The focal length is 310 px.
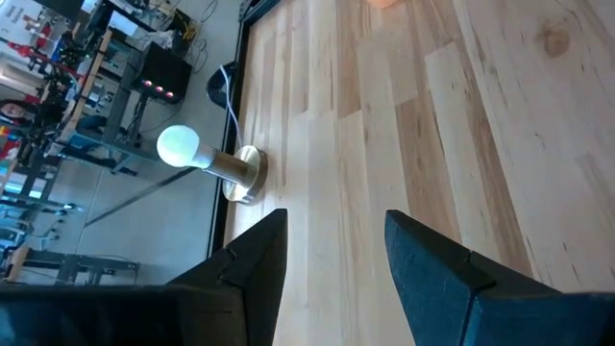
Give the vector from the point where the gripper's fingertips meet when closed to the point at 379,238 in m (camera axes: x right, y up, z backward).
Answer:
(0.062, -0.046, -0.213)

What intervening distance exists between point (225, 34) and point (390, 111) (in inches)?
136.14

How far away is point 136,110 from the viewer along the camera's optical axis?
3.535 metres

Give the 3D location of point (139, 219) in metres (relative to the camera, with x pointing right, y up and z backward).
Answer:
(-1.735, -0.445, -3.160)

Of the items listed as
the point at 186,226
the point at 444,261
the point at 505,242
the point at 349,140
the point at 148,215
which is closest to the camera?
the point at 444,261

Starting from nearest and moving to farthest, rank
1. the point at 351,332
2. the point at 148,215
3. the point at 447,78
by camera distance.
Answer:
1. the point at 351,332
2. the point at 447,78
3. the point at 148,215

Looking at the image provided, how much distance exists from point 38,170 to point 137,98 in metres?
1.714

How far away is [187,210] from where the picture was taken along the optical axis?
2562 mm

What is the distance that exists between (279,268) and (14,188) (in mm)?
5091

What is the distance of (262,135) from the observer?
53.6 cm

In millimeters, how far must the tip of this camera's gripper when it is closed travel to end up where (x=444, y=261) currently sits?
45

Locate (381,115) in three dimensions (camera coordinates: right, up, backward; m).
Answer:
(0.087, 0.072, -0.374)

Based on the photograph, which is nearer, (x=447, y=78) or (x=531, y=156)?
(x=531, y=156)

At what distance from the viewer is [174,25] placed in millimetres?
4009

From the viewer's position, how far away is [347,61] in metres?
0.453

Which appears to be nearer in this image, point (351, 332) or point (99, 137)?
point (351, 332)

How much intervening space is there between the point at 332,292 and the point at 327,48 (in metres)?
0.367

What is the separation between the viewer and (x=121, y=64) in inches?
135.74

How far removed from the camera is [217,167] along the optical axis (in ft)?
1.530

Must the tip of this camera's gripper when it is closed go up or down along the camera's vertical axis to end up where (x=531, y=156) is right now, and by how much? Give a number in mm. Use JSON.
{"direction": "up", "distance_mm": 35}

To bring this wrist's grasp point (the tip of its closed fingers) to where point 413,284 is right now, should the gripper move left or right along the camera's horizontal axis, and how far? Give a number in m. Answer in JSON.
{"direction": "right", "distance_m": 0.017}

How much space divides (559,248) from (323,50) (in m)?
0.410

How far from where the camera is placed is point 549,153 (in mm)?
246

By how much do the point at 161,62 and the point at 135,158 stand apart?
3.940ft

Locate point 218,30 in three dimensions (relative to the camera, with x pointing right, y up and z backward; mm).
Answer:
(-1037, 1660, -3524)

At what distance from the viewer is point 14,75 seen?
326.2 centimetres

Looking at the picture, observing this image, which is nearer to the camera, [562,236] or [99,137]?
[562,236]
